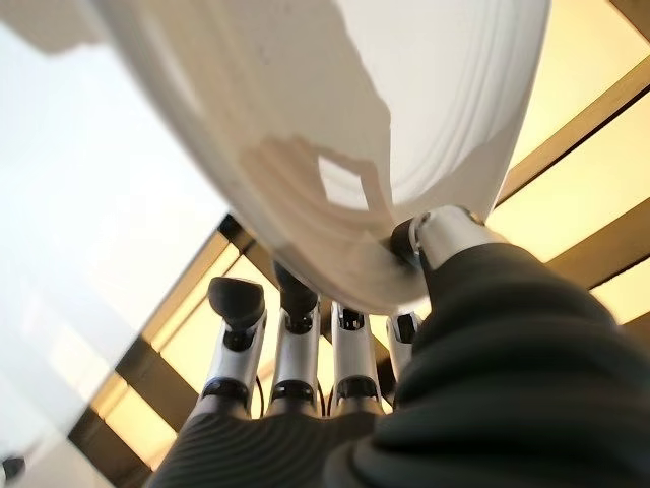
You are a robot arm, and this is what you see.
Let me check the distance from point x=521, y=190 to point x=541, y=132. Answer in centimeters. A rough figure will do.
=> Approximately 7 centimetres.
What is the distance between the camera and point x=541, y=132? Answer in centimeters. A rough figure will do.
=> Its depth is about 35 centimetres.
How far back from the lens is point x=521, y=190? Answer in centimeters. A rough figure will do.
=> 40 centimetres or so.
